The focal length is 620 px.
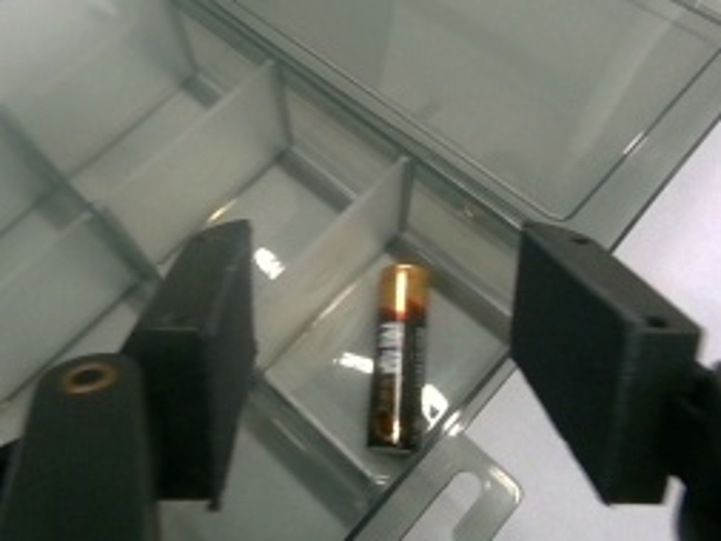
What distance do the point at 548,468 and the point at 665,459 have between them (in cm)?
9.5

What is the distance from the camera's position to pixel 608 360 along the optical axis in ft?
0.24

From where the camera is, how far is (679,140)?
20.1cm

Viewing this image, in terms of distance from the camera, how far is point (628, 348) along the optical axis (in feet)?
0.23

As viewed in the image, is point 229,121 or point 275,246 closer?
point 229,121

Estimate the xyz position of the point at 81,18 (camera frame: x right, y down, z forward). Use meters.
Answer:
(-0.101, -0.091, 0.214)

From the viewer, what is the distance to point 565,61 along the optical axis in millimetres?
214

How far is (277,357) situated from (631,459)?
0.368ft

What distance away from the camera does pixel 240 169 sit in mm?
189

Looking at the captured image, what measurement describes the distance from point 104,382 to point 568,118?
0.18 meters

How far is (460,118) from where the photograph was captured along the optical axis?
0.675 feet

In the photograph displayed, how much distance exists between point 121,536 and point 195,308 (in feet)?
0.10

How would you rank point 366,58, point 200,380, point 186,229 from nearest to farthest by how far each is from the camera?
point 200,380 → point 186,229 → point 366,58

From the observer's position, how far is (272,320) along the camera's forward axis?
0.499 feet

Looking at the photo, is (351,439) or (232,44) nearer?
(351,439)

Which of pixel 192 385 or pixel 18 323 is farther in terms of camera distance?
pixel 18 323

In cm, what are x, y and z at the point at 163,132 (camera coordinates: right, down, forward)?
(-6.8, -4.8, 21.0)

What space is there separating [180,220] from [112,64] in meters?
0.06

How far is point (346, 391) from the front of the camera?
172 millimetres

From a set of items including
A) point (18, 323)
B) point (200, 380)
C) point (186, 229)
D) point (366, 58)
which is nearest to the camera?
point (200, 380)

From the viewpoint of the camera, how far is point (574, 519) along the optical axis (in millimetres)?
160

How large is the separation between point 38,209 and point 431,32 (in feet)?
0.49

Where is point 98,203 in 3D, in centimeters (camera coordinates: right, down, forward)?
(-6.5, -1.7, 15.0)
